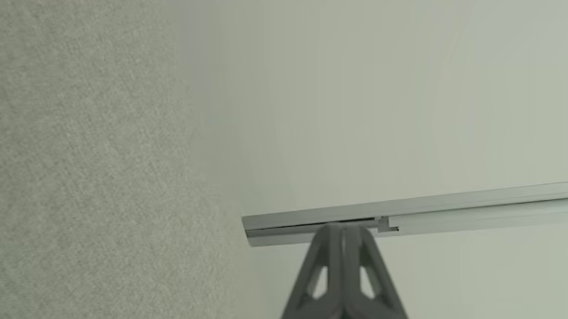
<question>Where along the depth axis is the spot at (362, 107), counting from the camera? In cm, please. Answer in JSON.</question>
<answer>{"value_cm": 69.6}</answer>
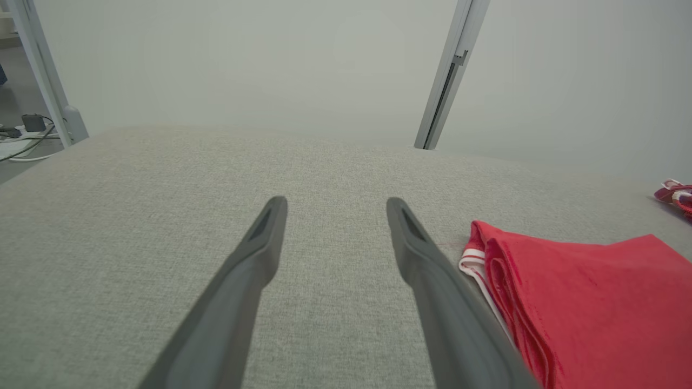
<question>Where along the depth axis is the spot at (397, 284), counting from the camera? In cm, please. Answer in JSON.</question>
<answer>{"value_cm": 20.4}</answer>
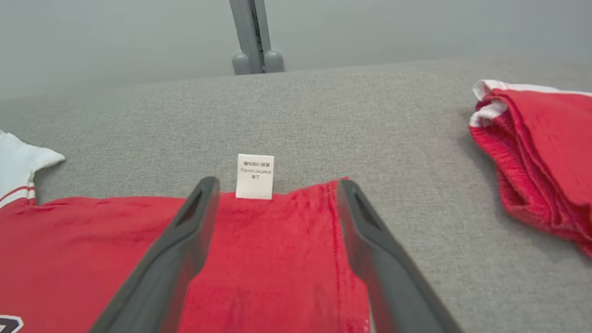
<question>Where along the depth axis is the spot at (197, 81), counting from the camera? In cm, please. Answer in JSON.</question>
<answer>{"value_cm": 38.5}</answer>
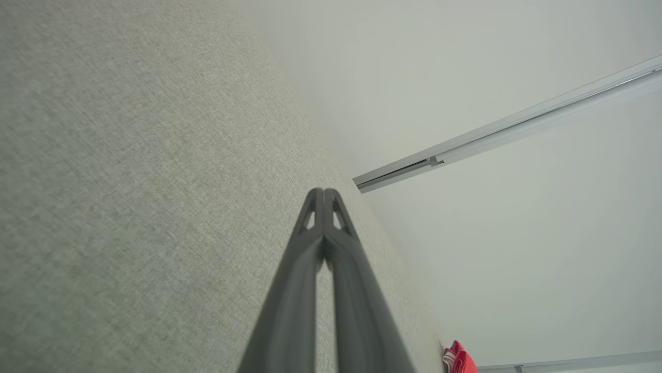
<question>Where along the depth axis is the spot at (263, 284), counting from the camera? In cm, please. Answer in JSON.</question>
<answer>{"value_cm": 18.6}</answer>
